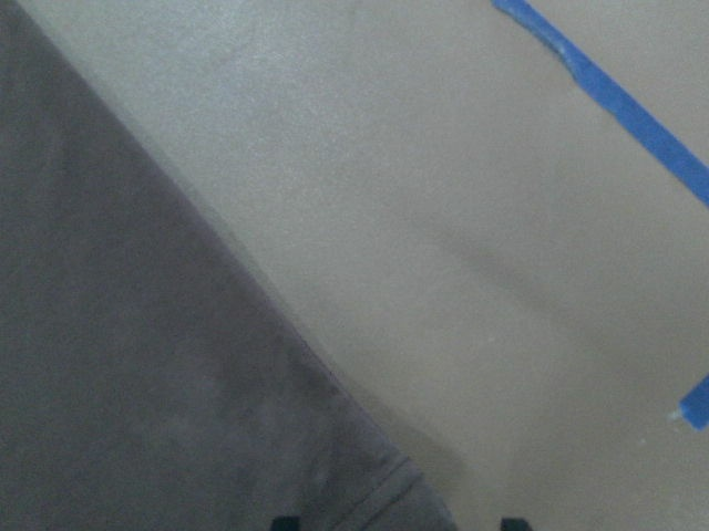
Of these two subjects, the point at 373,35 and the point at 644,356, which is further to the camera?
the point at 373,35

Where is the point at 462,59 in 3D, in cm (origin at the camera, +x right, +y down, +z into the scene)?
(3.9, -7.5, 18.6)

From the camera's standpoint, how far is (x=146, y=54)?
0.638 ft

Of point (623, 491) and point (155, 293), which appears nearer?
point (623, 491)

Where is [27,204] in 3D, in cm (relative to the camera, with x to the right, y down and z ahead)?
(-11.9, -2.2, 18.4)

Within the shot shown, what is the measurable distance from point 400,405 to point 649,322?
0.08 metres

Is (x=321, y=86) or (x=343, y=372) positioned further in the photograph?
(x=321, y=86)

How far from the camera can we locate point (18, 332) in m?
0.17

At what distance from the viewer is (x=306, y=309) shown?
0.562 feet

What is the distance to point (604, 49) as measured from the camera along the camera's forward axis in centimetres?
18.3

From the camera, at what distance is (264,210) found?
17.9 centimetres

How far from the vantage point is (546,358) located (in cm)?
16.3

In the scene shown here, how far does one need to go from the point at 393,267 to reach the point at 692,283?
0.10 meters

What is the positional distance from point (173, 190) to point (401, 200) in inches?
3.18

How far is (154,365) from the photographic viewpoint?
0.556 feet

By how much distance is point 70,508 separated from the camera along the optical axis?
0.16m

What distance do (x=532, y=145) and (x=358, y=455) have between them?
0.391 ft

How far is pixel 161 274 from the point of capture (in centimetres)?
17.6

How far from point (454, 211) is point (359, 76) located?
61mm

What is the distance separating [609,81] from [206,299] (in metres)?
0.16

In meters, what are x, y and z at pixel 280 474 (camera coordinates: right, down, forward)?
(-0.024, 0.066, 0.160)
